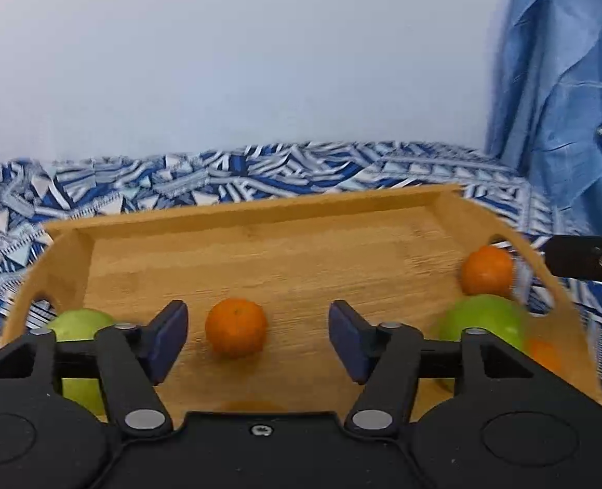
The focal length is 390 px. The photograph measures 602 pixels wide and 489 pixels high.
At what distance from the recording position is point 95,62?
14.84 inches

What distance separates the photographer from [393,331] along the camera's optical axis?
10.6 centimetres

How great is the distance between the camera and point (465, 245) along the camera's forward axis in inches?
12.36

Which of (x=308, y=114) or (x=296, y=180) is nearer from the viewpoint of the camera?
(x=296, y=180)

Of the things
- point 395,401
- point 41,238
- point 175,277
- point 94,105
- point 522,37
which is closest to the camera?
point 395,401

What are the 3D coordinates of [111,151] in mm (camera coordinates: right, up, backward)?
(-247, 120, -454)

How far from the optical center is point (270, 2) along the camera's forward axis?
394 mm

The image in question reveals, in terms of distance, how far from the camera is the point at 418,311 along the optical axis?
0.260 meters

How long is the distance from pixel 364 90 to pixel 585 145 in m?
0.362

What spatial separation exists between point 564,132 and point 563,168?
5.4cm

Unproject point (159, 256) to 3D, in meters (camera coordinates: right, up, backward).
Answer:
(-0.106, -0.010, -0.280)

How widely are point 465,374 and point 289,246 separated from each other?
229 millimetres

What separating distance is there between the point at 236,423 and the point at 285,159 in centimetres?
42.0

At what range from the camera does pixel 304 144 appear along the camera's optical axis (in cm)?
50.7

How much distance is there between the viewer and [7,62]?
33.2 centimetres

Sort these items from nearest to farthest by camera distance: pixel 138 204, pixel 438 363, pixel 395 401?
1. pixel 395 401
2. pixel 438 363
3. pixel 138 204

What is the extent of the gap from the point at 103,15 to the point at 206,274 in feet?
1.084

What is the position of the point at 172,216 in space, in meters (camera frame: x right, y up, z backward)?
(-0.101, 0.021, -0.295)

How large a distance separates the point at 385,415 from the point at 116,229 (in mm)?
276

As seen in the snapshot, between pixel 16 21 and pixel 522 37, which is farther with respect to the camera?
pixel 522 37

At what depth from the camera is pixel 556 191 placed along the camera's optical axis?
0.507 m

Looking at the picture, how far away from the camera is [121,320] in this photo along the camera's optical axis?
23.2 centimetres

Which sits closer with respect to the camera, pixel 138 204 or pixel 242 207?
pixel 242 207
